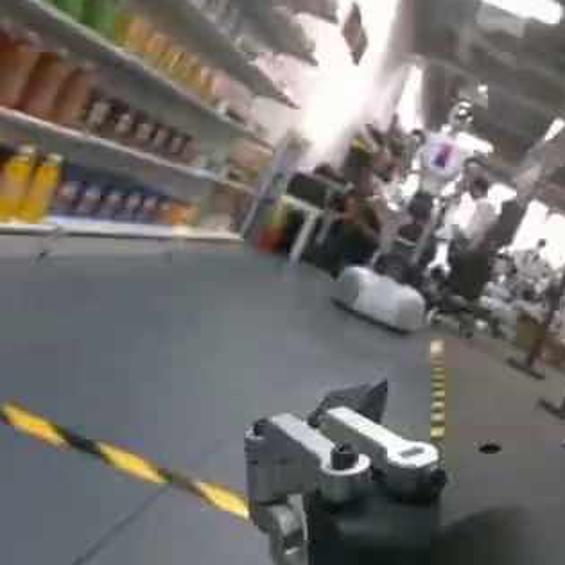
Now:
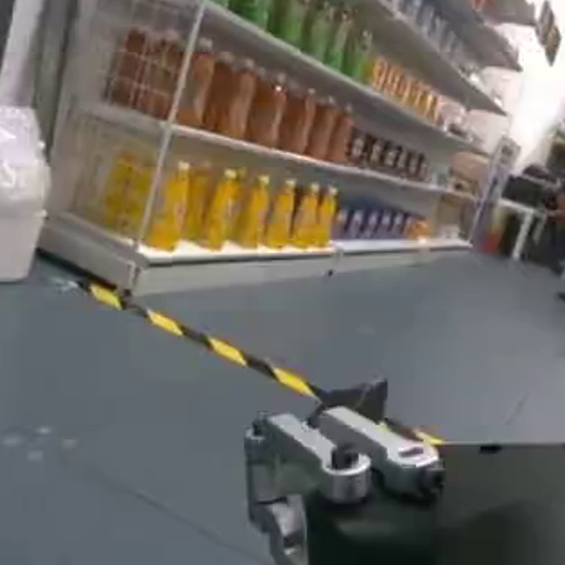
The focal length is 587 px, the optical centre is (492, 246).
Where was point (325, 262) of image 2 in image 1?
[37, 241]
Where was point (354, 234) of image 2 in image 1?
[85, 212]
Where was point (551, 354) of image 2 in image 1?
[302, 361]
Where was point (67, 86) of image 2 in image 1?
out of view
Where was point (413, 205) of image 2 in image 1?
[174, 189]
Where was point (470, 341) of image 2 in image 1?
[208, 343]
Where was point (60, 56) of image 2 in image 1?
out of view
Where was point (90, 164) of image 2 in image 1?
out of view
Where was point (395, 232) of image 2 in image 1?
[144, 216]
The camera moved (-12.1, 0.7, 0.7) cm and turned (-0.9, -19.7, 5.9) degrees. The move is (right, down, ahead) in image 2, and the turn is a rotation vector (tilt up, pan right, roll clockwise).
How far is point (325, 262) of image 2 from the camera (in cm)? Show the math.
Match in image 1: (37, 241)
Lens distortion: too large to triangulate
Depth by eye: about 246.6 cm
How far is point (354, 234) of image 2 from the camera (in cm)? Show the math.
Match in image 1: (85, 212)
Lens distortion: too large to triangulate
Depth by eye: about 288.4 cm
